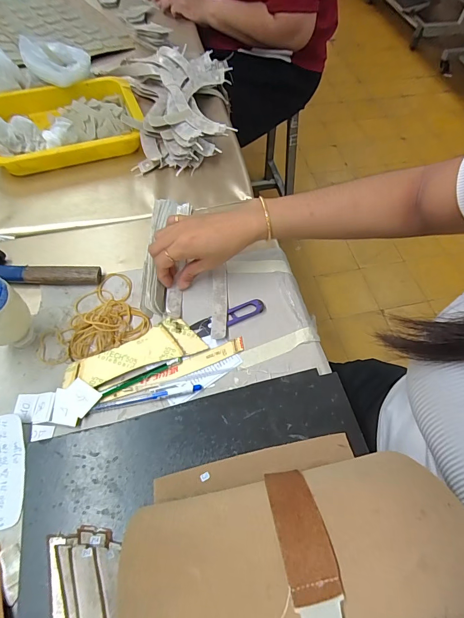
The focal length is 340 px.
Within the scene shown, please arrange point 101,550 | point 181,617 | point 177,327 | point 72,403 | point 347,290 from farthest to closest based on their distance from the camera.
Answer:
point 347,290 → point 177,327 → point 72,403 → point 101,550 → point 181,617

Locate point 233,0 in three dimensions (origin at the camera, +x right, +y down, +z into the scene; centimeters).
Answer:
(0.3, -73.8, 81.4)

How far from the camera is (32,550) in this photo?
272 mm

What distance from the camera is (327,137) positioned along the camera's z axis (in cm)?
181.9

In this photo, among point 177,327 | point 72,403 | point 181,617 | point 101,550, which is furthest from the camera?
point 177,327

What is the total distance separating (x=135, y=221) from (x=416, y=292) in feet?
3.840

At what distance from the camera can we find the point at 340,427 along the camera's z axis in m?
0.321

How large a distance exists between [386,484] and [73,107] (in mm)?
708

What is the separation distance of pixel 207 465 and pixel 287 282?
0.831 ft

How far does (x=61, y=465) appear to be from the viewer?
0.987 feet

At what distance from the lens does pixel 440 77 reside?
2129mm

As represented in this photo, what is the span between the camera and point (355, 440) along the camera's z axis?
12.40 inches

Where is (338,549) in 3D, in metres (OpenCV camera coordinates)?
(0.053, 0.120, 0.170)

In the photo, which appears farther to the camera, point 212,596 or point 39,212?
point 39,212

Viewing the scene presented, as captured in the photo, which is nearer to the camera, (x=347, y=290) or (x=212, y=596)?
(x=212, y=596)

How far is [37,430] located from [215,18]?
0.962 meters

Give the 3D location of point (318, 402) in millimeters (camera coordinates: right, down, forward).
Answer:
(84, 91, 333)

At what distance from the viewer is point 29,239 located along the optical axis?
492 mm

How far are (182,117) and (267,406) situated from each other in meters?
0.478

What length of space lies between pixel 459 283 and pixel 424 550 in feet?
4.394

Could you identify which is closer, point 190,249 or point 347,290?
point 190,249

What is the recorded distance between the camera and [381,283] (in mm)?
1332

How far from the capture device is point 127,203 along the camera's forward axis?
1.757 ft
